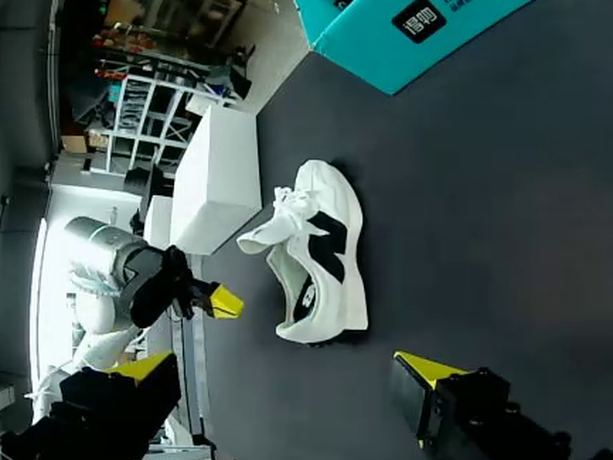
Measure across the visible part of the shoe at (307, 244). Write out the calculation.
Actual size ~ 23.1 cm
Edge pixels: (283, 189), (345, 329)
Size in the image = sqrt((345 - 283)**2 + (329 - 189)**2) = 153 px
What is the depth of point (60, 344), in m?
3.428
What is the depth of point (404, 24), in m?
0.263
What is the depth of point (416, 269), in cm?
34.3
